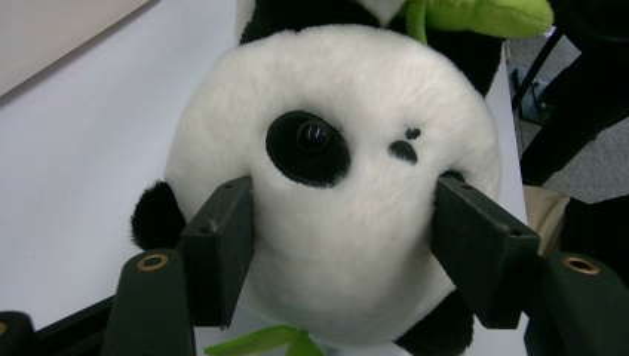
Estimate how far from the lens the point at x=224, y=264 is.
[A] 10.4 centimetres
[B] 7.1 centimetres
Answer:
B
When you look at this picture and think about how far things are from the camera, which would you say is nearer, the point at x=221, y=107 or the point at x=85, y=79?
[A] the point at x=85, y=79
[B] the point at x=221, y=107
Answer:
B
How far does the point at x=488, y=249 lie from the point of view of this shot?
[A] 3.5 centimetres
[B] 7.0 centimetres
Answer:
B
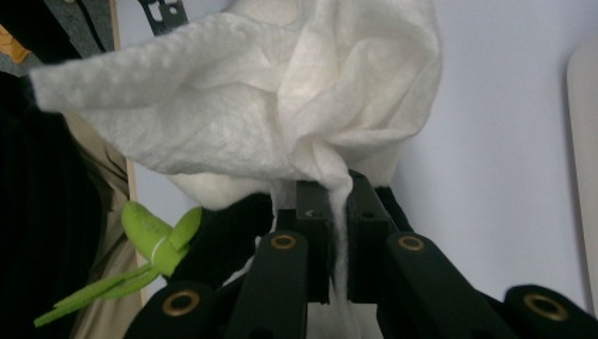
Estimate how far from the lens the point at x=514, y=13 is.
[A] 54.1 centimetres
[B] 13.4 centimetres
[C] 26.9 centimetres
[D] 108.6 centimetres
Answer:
C
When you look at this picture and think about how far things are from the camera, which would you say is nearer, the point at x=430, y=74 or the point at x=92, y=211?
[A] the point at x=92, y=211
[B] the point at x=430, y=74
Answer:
B
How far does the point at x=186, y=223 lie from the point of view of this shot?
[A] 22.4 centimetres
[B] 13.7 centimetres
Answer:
B
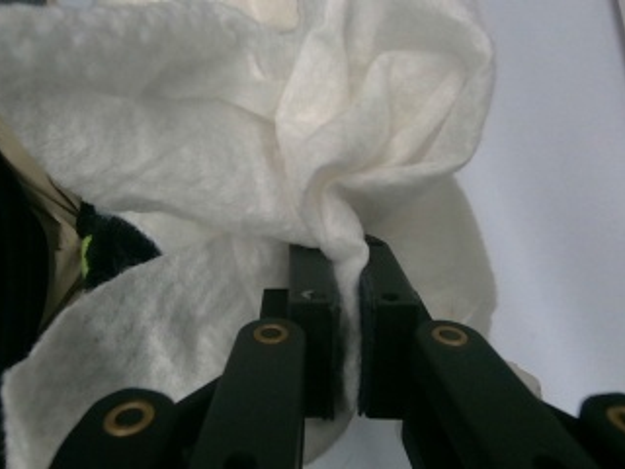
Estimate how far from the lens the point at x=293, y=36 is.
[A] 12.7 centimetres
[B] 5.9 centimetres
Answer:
A
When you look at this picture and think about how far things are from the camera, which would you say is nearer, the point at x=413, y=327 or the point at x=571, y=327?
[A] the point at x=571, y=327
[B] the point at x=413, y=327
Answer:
B
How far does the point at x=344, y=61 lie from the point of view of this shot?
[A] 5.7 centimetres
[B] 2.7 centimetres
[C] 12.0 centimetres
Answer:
C
